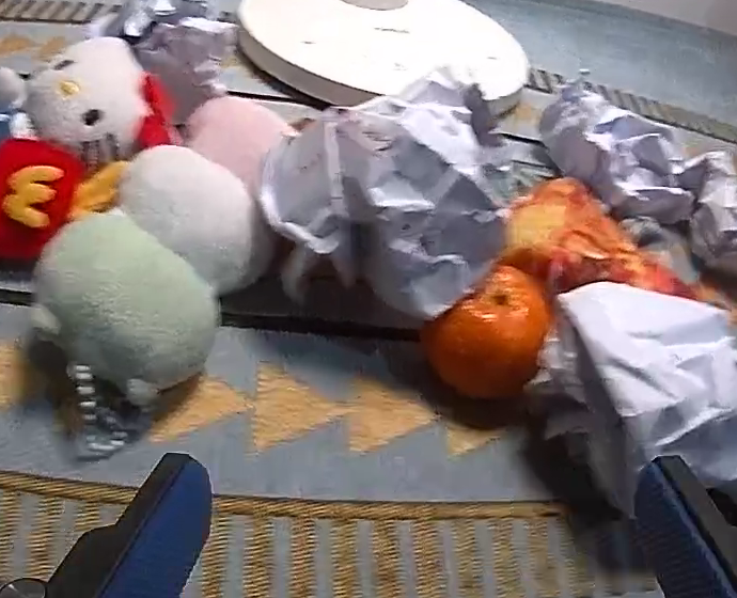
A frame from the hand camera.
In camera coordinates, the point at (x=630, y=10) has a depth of four hundred seventeen millimetres.
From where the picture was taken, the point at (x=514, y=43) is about three hundred forty-six millimetres away.
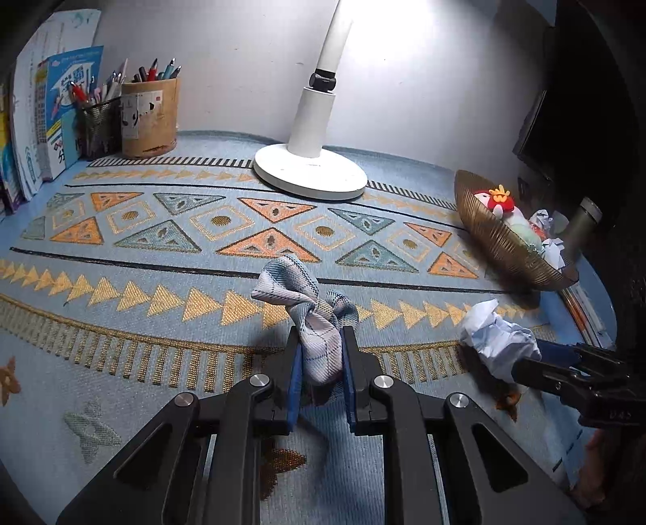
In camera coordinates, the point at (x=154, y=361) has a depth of one hundred thirteen millimetres.
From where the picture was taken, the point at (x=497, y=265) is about two hundred eighty millimetres away.
